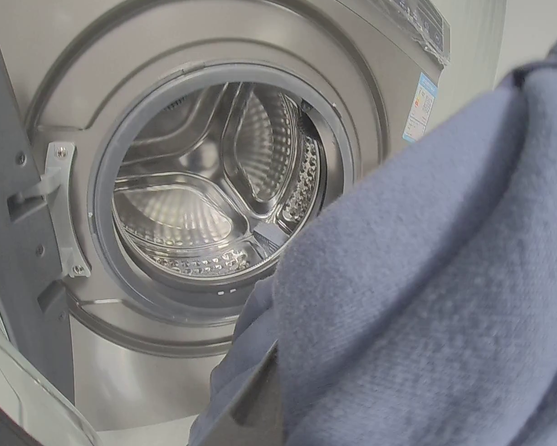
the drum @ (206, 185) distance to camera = 53 cm.
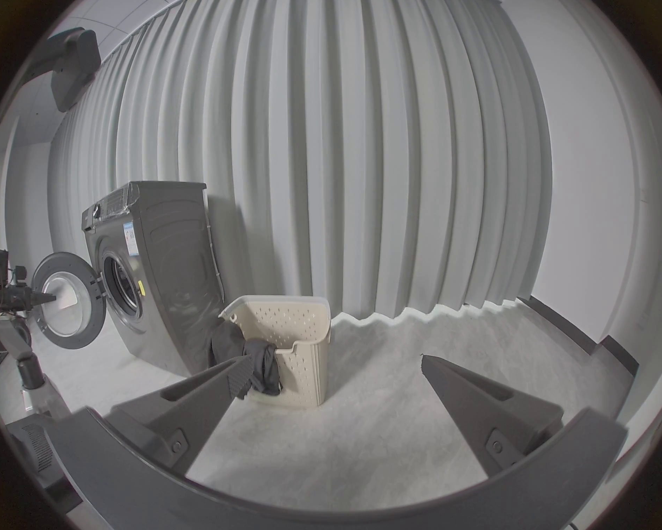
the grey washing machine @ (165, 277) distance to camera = 53 cm.
